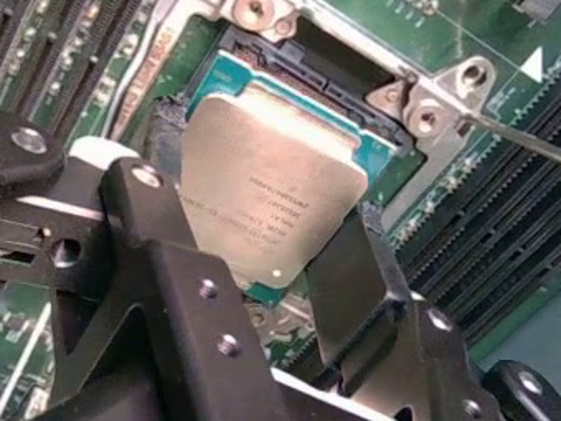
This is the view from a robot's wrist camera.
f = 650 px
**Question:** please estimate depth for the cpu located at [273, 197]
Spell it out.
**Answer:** fifteen centimetres

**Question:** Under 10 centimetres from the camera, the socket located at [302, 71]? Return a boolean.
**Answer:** false

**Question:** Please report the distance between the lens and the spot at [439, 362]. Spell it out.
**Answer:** eleven centimetres

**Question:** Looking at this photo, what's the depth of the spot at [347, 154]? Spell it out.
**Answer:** fifteen centimetres

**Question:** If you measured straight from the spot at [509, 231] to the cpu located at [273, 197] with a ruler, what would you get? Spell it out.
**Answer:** seven centimetres

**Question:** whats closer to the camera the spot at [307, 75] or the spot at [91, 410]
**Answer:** the spot at [91, 410]

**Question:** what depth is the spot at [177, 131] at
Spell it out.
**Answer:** thirteen centimetres

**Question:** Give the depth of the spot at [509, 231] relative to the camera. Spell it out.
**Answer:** seventeen centimetres

